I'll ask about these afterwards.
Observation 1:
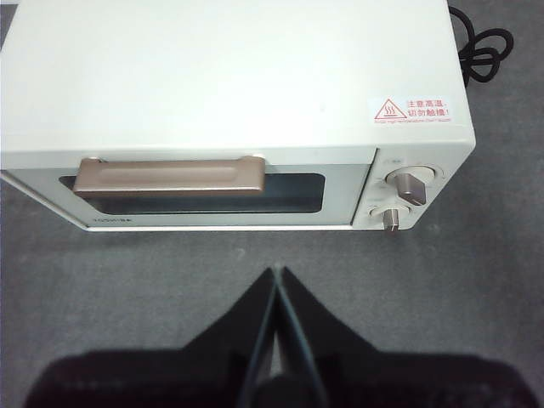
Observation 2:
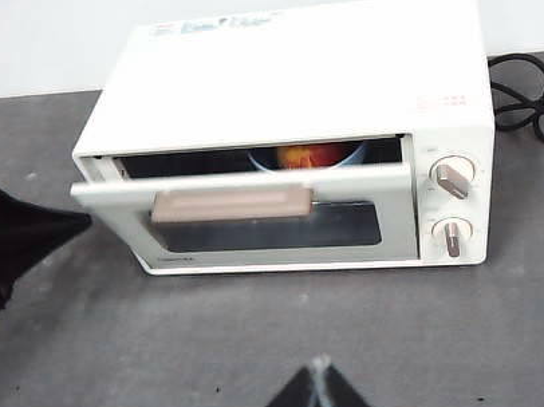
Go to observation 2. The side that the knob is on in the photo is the right.
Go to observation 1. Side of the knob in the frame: right.
